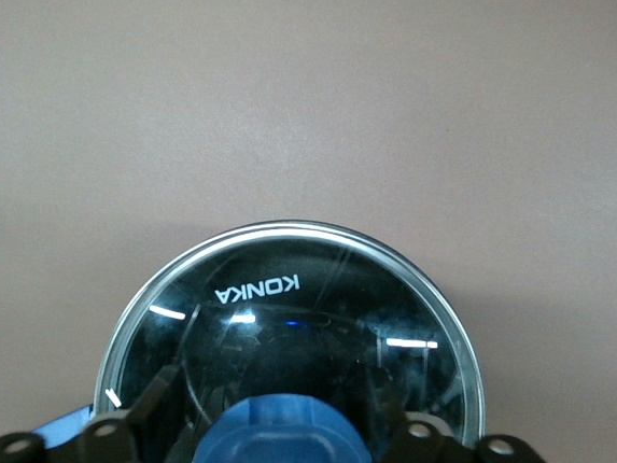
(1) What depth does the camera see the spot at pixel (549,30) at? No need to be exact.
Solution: 261 millimetres
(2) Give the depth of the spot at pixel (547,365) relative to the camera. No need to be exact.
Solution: 274 millimetres
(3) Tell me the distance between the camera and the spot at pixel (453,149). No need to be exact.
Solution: 266 millimetres
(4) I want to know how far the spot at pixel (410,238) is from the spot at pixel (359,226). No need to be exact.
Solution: 34 millimetres
